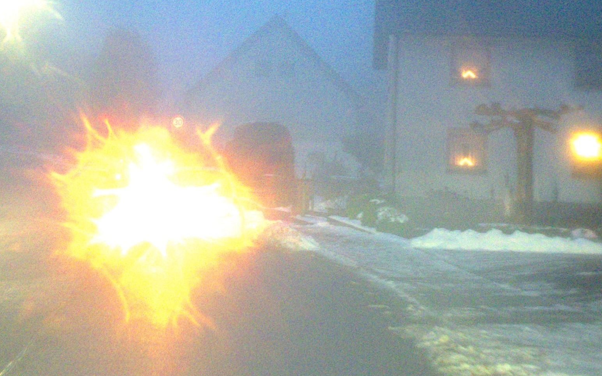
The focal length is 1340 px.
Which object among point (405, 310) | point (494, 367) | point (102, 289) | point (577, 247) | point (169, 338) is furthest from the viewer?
point (577, 247)

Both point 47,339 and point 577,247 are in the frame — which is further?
point 577,247

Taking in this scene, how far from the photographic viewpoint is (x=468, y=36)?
42061 mm

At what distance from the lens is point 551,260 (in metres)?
22.5

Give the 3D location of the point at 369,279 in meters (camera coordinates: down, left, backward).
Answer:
(1.20, -0.90, -17.62)

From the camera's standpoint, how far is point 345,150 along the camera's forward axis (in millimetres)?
67618

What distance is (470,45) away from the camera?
138 ft

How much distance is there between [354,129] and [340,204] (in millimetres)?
38400

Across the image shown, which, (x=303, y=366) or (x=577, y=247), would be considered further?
(x=577, y=247)

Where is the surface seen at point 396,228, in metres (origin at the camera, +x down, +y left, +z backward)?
(0.78, -1.85, -26.00)

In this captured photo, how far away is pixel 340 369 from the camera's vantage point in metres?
10.2

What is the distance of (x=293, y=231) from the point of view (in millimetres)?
23447

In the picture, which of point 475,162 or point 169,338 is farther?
point 475,162

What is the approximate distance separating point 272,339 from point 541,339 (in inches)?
92.8

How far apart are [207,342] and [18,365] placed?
1842 mm

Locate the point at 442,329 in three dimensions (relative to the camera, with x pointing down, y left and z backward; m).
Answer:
(1.29, -1.29, -12.33)

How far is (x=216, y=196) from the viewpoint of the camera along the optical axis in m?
20.9

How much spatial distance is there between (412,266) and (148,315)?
7103 mm

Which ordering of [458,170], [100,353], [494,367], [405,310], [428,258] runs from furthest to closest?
[458,170] > [428,258] > [405,310] > [100,353] > [494,367]

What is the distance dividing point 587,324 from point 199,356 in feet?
13.2

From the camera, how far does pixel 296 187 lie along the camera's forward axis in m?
40.0

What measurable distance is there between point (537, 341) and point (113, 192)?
24270 millimetres

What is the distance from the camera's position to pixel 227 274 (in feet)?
58.2
